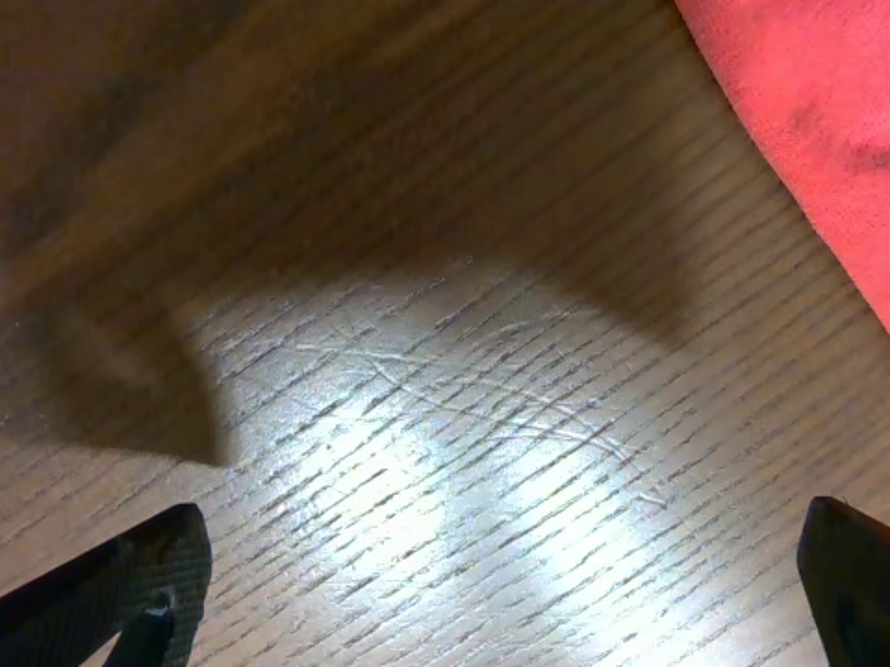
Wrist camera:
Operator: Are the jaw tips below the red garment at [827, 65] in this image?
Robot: yes
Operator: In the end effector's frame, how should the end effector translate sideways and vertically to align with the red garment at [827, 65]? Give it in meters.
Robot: 0.054 meters to the right, 0.070 meters up
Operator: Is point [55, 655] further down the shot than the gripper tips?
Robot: yes
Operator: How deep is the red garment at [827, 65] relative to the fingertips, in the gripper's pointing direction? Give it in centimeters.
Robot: 3.6 centimeters
